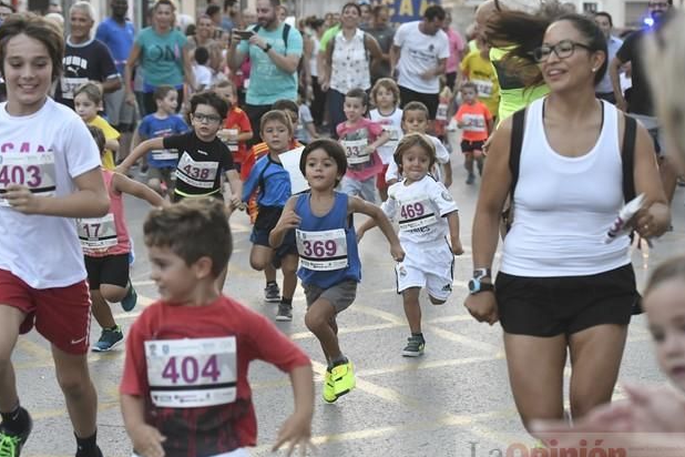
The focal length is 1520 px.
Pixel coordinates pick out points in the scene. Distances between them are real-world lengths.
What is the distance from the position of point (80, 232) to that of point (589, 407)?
4660 millimetres

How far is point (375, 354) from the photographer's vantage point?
8867 millimetres

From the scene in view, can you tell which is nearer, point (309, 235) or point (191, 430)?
point (191, 430)

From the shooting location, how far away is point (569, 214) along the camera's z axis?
16.6 ft

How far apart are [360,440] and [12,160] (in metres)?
2.18

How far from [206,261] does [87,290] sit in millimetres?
1547

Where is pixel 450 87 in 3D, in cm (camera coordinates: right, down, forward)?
(160, -209, 2256)

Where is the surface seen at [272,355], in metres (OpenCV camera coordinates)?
(-0.20, 0.36, 4.38)

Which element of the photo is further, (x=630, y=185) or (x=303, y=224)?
(x=303, y=224)

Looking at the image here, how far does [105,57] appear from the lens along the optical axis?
15.1 meters

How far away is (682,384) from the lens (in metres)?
2.85

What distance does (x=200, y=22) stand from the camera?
23.0 metres

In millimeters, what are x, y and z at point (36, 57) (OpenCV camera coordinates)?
(-1145, -640, 5697)

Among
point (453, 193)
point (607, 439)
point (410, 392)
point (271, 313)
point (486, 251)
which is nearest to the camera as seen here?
point (607, 439)

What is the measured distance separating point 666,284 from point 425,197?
6.32 m

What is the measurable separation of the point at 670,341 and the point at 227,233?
6.31 ft

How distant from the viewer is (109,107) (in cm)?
1707

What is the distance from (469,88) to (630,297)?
491 inches

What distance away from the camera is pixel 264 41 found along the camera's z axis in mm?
13844

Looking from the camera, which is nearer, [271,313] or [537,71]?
[537,71]

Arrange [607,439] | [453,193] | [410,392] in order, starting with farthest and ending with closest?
[453,193]
[410,392]
[607,439]

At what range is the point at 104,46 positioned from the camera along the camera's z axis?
1510cm

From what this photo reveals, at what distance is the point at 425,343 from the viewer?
9085mm
